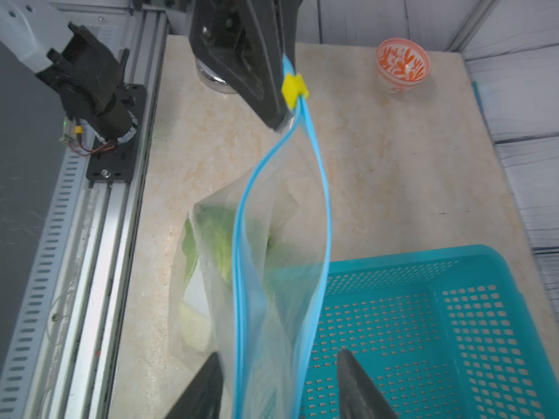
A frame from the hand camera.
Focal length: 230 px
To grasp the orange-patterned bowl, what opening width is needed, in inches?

4.1 in

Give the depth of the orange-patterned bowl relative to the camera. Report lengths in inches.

18.7 in

